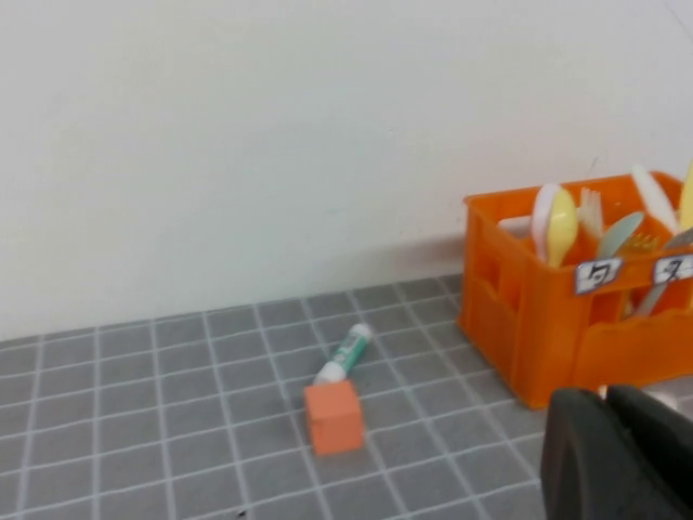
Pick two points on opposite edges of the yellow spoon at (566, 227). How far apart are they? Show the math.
Actual size ≈ 2.3 cm
Edges: (548, 227), (577, 227)
Apparent size = 577 - 548 = 29 px
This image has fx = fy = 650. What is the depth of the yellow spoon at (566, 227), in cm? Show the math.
Depth = focal length · actual size / apparent size = 650 · 2.3 / 29 = 51.6 cm
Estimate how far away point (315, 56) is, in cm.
57.7
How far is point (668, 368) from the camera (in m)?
0.548
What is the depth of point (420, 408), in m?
0.527
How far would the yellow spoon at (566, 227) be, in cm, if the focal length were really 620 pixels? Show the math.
Depth = focal length · actual size / apparent size = 620 · 2.3 / 29 = 49.2 cm
